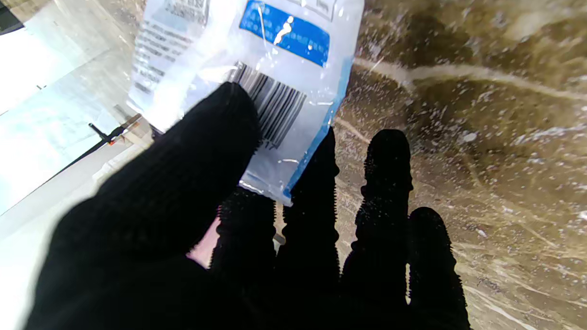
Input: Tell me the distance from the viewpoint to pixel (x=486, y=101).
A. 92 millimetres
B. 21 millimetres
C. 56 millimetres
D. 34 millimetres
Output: A. 92 millimetres
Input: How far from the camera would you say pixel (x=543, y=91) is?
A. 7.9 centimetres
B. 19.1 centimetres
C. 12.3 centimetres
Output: A. 7.9 centimetres
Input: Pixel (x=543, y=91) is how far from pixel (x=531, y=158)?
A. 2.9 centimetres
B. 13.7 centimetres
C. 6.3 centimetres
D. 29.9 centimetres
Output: A. 2.9 centimetres
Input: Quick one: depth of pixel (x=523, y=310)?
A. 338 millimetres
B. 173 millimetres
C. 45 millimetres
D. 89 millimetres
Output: B. 173 millimetres
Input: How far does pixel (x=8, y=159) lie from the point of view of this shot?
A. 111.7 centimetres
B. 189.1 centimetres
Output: B. 189.1 centimetres
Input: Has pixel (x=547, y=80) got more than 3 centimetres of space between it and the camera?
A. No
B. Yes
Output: B. Yes
